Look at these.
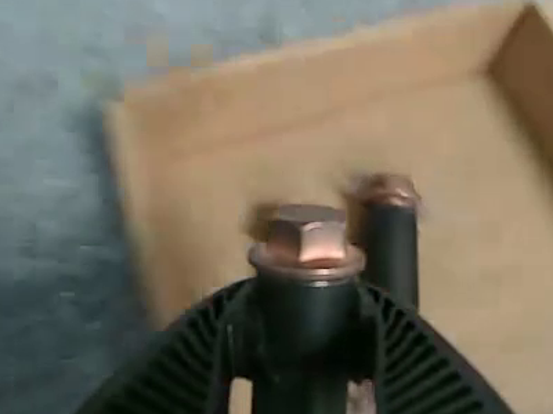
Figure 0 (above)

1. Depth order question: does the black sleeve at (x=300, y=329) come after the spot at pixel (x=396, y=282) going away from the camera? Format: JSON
{"estimate": false}
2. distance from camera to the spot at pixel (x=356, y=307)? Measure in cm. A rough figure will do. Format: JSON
{"estimate_cm": 12}
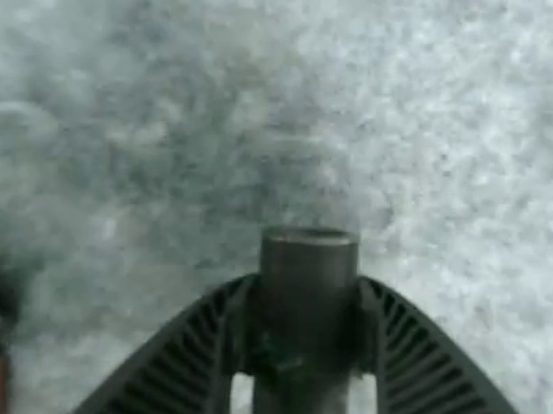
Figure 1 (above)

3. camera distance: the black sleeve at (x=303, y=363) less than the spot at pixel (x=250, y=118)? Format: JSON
{"estimate": true}
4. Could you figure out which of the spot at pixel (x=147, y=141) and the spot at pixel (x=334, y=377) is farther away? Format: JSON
{"estimate": "spot at pixel (x=147, y=141)"}
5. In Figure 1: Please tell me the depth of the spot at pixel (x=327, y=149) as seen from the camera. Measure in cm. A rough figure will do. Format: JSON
{"estimate_cm": 16}
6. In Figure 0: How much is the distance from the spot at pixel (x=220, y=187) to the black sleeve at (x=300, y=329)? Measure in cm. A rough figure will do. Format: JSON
{"estimate_cm": 12}
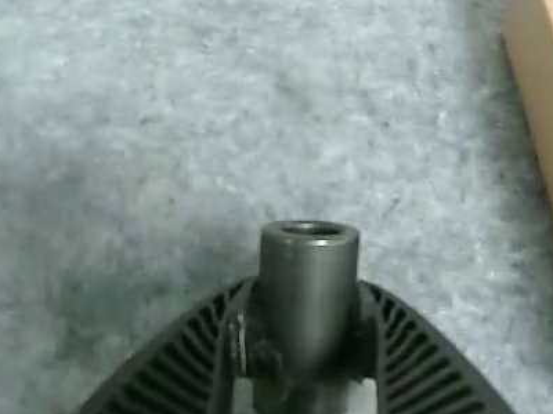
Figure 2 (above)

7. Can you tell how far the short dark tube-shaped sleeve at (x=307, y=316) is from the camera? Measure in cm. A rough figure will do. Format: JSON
{"estimate_cm": 11}
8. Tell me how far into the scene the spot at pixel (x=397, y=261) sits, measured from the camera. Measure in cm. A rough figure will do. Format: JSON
{"estimate_cm": 18}
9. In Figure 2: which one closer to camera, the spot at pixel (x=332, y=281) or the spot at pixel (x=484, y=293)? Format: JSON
{"estimate": "spot at pixel (x=332, y=281)"}
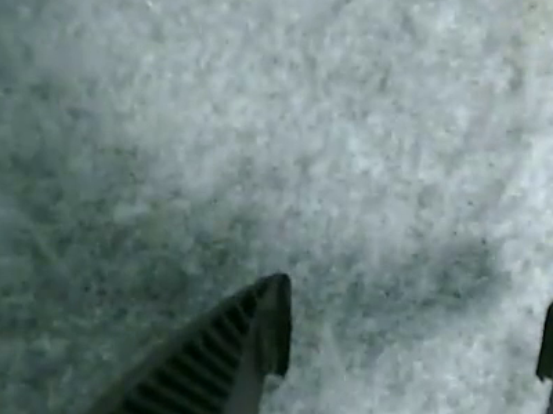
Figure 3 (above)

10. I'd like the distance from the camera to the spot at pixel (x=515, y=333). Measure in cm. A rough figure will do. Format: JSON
{"estimate_cm": 13}
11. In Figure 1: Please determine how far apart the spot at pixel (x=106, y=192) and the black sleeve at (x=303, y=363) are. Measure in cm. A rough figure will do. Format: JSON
{"estimate_cm": 8}
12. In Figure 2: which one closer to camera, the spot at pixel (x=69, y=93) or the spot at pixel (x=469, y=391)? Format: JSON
{"estimate": "spot at pixel (x=469, y=391)"}
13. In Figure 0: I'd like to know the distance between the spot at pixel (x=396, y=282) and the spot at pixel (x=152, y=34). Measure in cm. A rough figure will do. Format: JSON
{"estimate_cm": 15}
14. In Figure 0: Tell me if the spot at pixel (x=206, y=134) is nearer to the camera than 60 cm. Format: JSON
{"estimate": true}
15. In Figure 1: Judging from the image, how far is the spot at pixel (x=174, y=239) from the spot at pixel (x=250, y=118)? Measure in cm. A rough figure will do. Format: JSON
{"estimate_cm": 4}
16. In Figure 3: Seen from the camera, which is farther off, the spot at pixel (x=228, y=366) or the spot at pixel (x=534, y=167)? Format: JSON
{"estimate": "spot at pixel (x=534, y=167)"}
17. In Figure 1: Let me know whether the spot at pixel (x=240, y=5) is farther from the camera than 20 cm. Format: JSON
{"estimate": false}
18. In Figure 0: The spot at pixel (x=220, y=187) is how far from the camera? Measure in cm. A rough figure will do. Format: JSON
{"estimate_cm": 23}
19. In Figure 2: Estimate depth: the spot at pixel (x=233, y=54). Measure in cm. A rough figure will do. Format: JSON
{"estimate_cm": 23}
